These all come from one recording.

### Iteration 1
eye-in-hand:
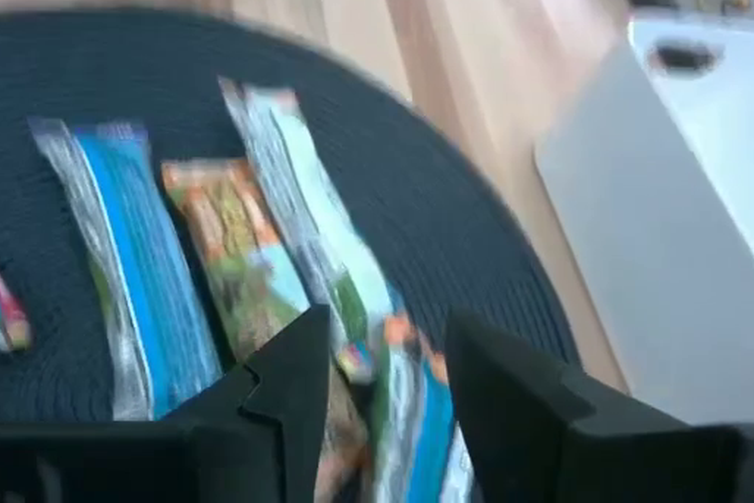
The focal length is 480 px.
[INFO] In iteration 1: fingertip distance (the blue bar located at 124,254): 4.0 inches.

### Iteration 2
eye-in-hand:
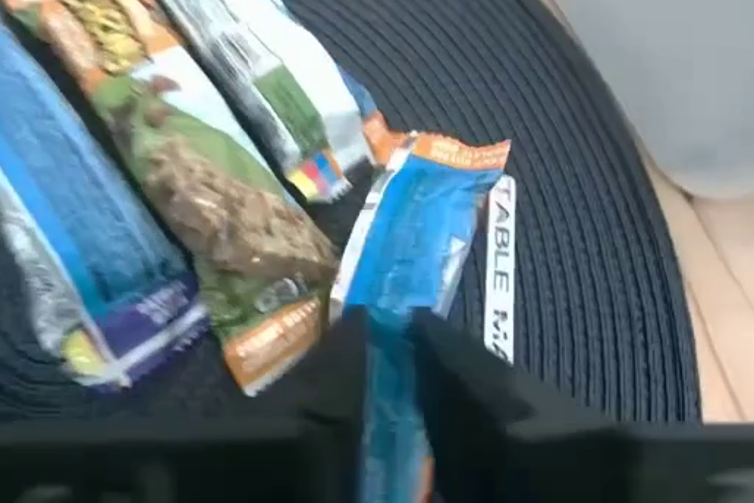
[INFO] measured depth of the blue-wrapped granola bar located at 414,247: 4.4 inches.
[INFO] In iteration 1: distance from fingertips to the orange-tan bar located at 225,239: 3.6 inches.
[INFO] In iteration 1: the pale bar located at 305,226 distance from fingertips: 3.6 inches.
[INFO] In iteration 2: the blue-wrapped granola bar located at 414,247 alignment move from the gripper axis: Right 0.3 inches, then up 0.6 inches.
